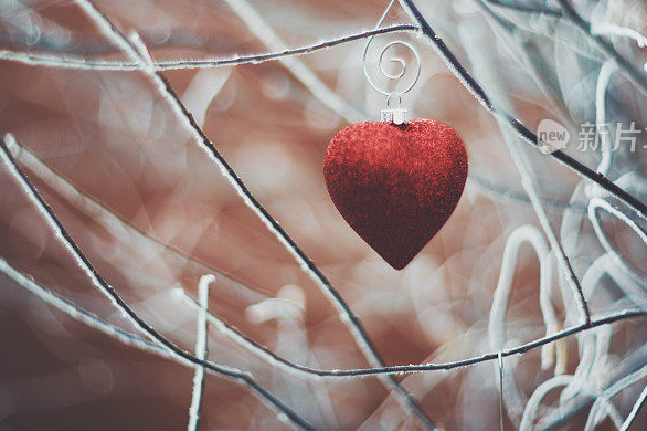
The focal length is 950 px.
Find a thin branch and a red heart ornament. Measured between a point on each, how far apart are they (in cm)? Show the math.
Thin branch: at (165, 64), depth ≈ 31.1 cm
Red heart ornament: at (396, 182), depth ≈ 37.8 cm
Gap in the image plane ≈ 9.1 cm
Depth gap = 37.8 − 31.1 = 6.7 cm
Distance = √(gap in the image plane² + depth gap²) = √(9.1² + 6.7²) = 11.3 cm
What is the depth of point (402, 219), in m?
0.383
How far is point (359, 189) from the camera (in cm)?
38.1
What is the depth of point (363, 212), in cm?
38.4
